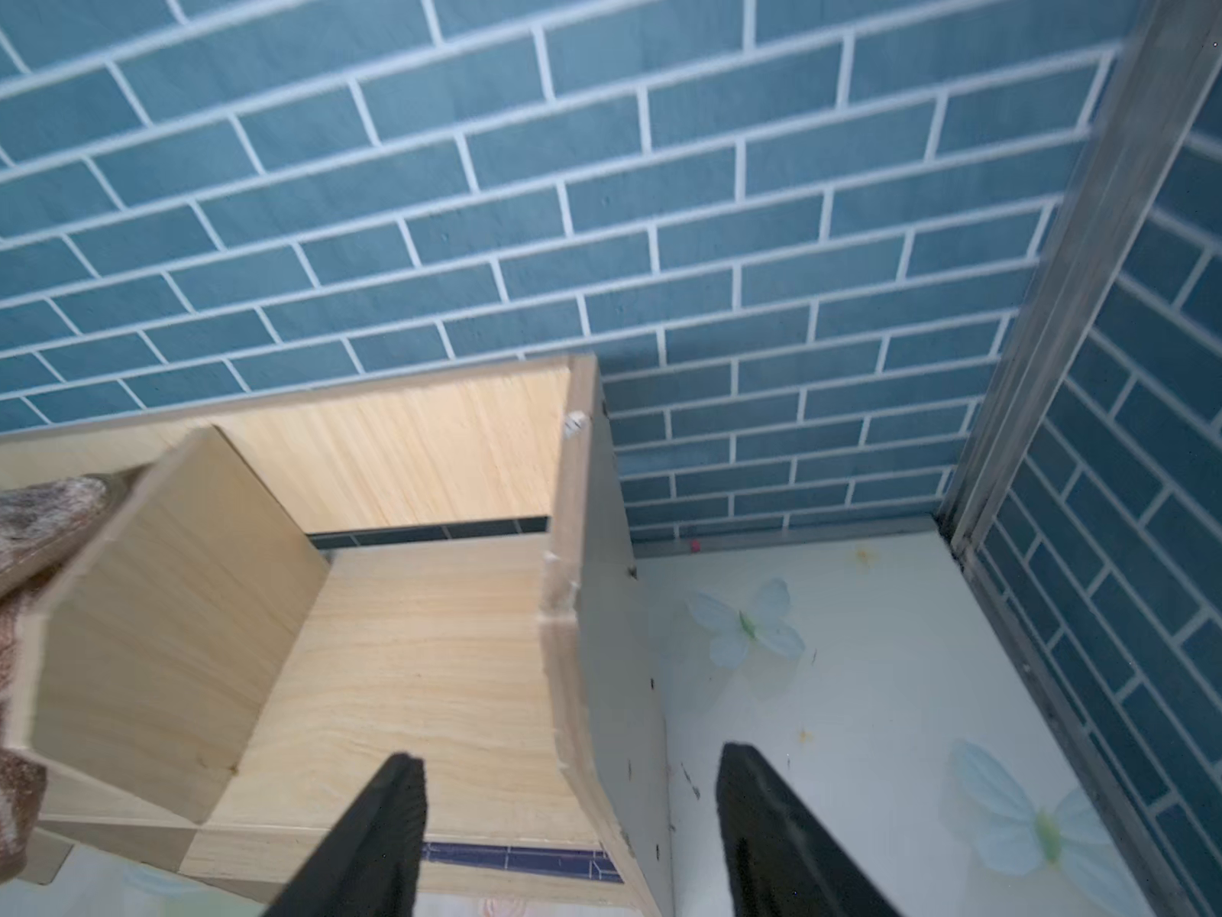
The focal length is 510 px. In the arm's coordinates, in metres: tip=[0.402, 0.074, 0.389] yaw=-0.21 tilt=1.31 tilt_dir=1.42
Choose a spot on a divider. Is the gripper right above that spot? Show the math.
Divider: at (161, 628)
Spot straight below the gripper: below the image
Error right in the image ≈ -0.189 m
Error up in the image ≈ 0.085 m
Image right, in the arm's axes = (cos(yaw), sin(yaw)) = (cos(-0.21), sin(-0.21)) = (0.978, -0.208)
Image up, in the arm's axes = (-sin(yaw), cos(yaw)) = (0.208, 0.978)
Move = error right × image right + error up × image up = -0.189 × (0.978, -0.208) + 0.085 × (0.208, 0.978) = (-0.167, 0.122) m
Goal = tip + move = (0.402, 0.074) + (-0.167, 0.122) = (0.235, 0.196) m
Length of the move = √((-0.167)² + 0.122²) = 0.207 m
Lined up (within 0.02 m)? 0.207 ≥ 0.02, so no
